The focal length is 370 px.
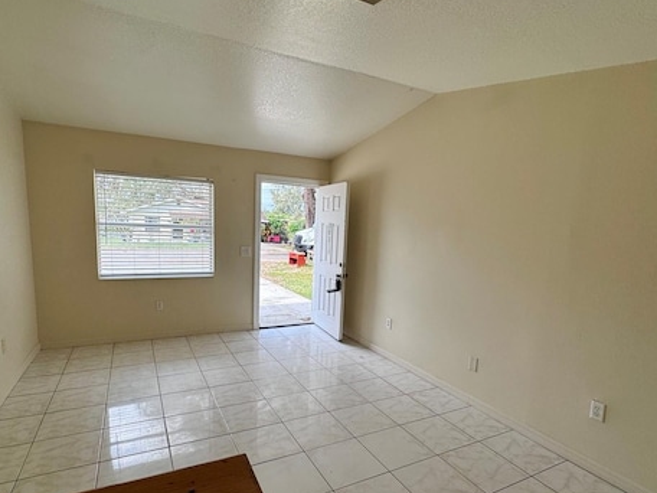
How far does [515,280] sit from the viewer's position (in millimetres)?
2684

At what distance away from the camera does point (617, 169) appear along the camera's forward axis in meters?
2.19

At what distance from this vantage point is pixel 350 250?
4.61 m

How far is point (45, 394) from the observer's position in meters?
2.78

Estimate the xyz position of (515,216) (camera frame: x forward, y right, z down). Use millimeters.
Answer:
(2717, 1326, -192)

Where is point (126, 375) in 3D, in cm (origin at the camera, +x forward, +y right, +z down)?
(319, -179, 115)

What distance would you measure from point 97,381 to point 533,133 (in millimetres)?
3872

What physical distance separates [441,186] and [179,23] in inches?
89.2

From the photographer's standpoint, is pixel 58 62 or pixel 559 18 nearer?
pixel 559 18

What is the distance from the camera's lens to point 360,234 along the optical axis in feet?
14.6

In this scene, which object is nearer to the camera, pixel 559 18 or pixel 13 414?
pixel 559 18

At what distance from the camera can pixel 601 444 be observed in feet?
7.04

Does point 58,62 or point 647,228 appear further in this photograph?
point 58,62

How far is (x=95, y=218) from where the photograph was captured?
3.93 meters

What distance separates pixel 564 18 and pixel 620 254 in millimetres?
1261

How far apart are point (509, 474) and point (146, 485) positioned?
2169mm

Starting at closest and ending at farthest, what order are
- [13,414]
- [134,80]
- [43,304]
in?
[13,414] → [134,80] → [43,304]

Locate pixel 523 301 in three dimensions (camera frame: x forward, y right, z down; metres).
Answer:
(2.62, 1.37, 0.40)

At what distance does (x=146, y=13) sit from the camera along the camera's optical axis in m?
2.21

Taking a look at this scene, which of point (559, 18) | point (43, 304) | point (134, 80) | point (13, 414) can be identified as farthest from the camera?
point (43, 304)

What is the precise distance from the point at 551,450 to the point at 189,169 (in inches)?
166

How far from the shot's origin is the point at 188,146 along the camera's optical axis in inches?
169

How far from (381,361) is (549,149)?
243 cm
